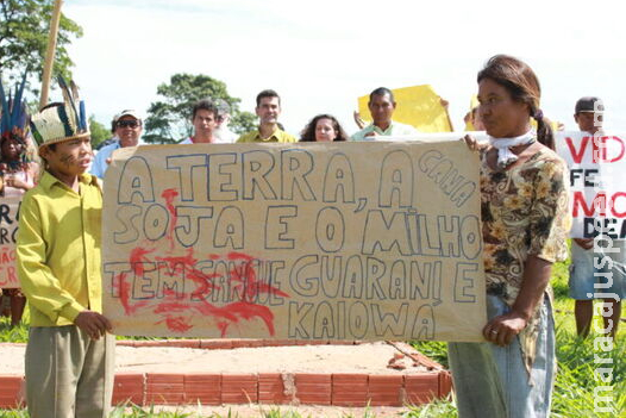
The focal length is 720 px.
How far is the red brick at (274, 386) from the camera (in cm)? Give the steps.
Endpoints: (257, 389), (286, 389)
Physical span ≈ 20.5 cm
Span in the image = 286 - 257 = 29 px
Depth = focal length * physical span / span in the image = 720 * 20.5 / 29 = 509.0 cm
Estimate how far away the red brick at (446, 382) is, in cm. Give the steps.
Endpoints: (445, 370), (445, 397)
Physical span ≈ 18.7 cm
Span in the image = 397 - 370 = 27 px
Depth = focal length * physical span / span in the image = 720 * 18.7 / 27 = 498.7 cm
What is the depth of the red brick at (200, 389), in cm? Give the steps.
Endpoints: (184, 386), (221, 386)
Physical span ≈ 25.9 cm
Span in the image = 221 - 184 = 37 px
Depth = focal length * physical span / span in the image = 720 * 25.9 / 37 = 504.0 cm
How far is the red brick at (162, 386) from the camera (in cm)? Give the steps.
Endpoints: (144, 388), (184, 388)
Physical span ≈ 27.7 cm
Span in the image = 184 - 144 = 40 px
Depth = focal length * physical span / span in the image = 720 * 27.7 / 40 = 498.6 cm
